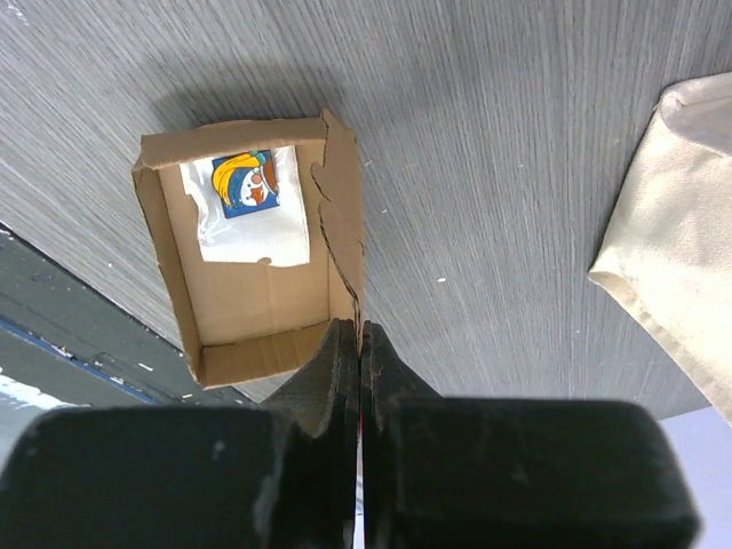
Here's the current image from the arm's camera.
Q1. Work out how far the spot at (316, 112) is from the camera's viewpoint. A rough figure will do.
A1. The depth is 20 cm.

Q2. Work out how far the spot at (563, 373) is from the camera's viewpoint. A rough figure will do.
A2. The depth is 47 cm.

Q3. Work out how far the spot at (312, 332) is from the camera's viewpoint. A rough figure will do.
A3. The depth is 26 cm.

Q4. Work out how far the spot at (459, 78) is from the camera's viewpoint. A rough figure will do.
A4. The depth is 20 cm.

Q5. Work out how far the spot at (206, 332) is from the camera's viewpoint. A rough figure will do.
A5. The depth is 25 cm.

